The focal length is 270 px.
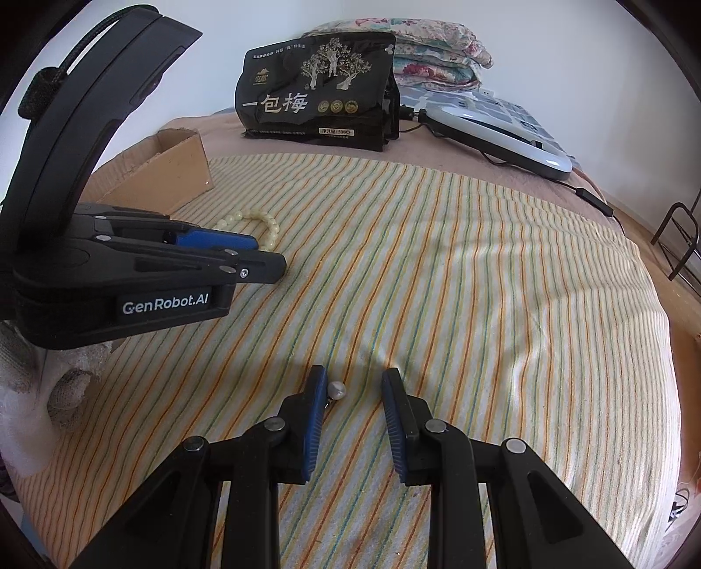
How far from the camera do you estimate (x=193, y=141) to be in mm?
181

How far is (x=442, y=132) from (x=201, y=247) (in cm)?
33.4

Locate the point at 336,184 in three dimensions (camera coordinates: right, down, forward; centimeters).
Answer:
(-1.4, -10.3, 21.6)

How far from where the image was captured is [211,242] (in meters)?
0.136

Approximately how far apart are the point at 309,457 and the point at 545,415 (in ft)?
0.383

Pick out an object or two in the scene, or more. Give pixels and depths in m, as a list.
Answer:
- small pearl earring (336, 390): 0.114 m

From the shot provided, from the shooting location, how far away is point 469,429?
103mm

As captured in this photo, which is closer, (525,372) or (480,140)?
(525,372)

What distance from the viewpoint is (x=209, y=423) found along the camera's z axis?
10.4 cm

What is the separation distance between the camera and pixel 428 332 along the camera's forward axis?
132mm

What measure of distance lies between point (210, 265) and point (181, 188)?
18.5cm

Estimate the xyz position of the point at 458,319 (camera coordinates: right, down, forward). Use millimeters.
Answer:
(56, 8, 136)

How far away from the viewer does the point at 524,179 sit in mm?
255

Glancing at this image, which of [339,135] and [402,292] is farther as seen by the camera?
[339,135]

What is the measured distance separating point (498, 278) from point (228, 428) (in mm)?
173

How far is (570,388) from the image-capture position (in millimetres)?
108

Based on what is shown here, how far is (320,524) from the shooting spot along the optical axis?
0.081 metres

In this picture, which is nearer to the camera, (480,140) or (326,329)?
(326,329)
